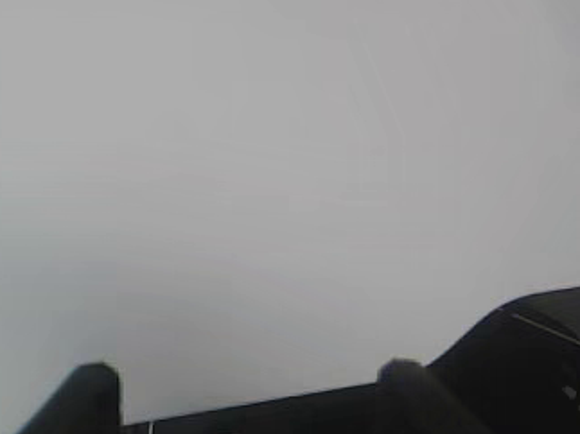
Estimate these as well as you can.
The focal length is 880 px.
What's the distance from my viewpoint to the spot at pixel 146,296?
approximately 13.0 inches
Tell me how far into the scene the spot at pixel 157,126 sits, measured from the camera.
approximately 13.1 inches
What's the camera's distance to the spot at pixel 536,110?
approximately 14.4 inches
